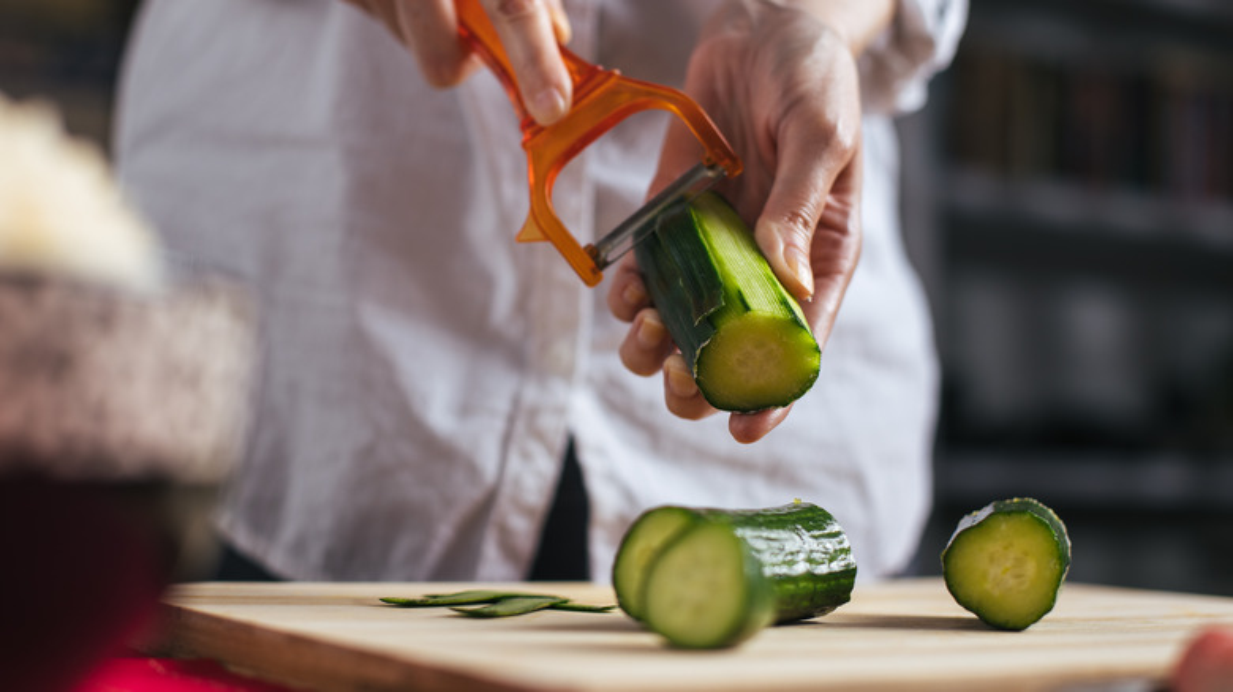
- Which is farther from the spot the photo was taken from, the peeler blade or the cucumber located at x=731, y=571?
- I think the peeler blade.
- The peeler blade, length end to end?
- 2.1 inches end to end.
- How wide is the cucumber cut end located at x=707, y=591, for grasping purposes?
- My estimate is 1.4 inches.
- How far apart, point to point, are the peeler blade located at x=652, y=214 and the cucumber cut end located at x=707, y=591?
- Just about 7.4 inches.
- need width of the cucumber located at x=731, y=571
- Around 1.4 inches, I'd say.
